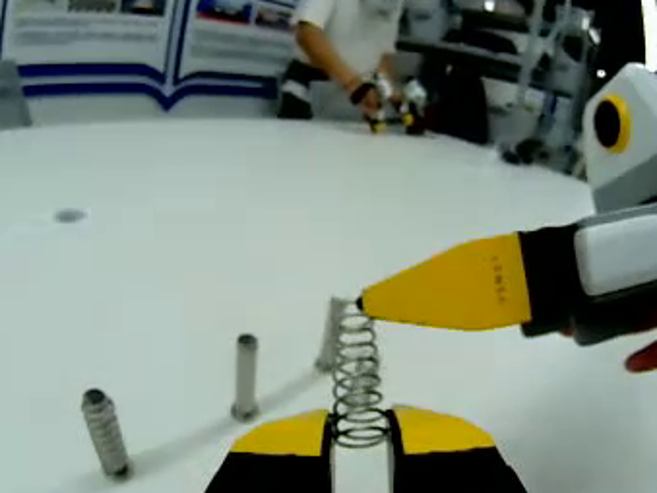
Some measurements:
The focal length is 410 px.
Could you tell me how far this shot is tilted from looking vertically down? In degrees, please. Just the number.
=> 66
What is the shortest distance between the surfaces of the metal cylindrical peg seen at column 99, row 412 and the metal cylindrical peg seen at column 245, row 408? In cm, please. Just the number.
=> 7.1
